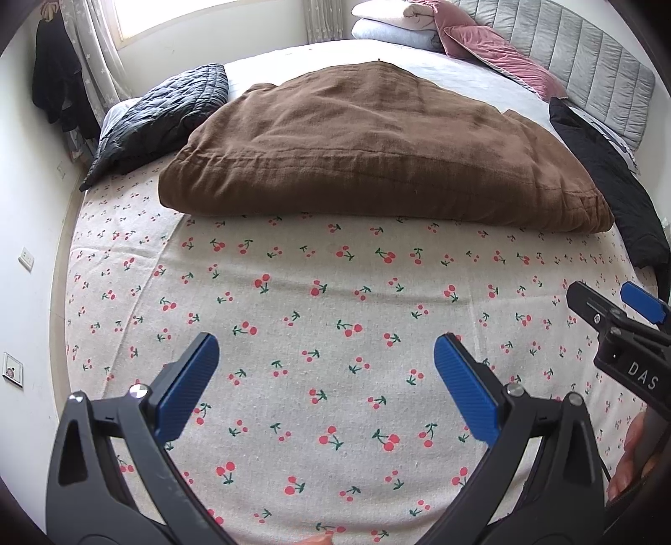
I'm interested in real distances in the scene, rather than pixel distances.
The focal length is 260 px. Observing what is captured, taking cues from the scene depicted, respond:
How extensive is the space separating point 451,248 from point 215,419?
248mm

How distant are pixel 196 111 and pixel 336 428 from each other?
46.5 centimetres

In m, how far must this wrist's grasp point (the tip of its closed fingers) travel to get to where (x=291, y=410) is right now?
0.071

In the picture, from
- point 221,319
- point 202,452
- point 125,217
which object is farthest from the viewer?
point 125,217

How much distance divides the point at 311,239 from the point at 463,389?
0.182 m

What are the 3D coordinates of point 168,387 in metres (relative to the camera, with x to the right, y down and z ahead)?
(-0.051, 0.040, 0.066)

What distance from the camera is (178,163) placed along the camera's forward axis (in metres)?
0.225

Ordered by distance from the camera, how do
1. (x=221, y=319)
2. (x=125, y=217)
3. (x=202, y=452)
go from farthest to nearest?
(x=125, y=217), (x=221, y=319), (x=202, y=452)

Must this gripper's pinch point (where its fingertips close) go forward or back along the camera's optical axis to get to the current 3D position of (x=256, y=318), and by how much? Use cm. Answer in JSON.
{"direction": "forward", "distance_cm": 6.2}

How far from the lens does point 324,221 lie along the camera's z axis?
24.5 centimetres

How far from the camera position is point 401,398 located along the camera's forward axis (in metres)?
0.157

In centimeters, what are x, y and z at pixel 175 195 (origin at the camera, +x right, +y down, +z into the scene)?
(-15.5, -7.3, 22.6)

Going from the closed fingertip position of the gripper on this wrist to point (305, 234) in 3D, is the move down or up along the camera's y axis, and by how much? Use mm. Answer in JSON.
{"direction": "up", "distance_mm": 64}

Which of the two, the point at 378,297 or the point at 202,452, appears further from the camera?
the point at 378,297

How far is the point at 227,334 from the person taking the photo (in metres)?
0.184

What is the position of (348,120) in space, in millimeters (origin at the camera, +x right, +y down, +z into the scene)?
(25, -168, 264)

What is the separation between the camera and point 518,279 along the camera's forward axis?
0.206 metres

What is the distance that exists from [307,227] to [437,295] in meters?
0.132

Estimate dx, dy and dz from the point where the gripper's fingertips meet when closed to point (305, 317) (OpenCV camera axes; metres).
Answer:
(-0.016, 0.004, 0.063)

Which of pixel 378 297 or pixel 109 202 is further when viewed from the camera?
pixel 109 202

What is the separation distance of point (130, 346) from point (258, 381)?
0.125 m

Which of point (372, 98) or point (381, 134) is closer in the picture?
point (381, 134)

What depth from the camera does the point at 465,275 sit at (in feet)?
0.691

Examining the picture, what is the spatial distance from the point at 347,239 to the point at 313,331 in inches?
3.55

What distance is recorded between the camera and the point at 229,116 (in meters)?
0.309

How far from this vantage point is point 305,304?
200mm

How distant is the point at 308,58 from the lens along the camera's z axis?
727mm
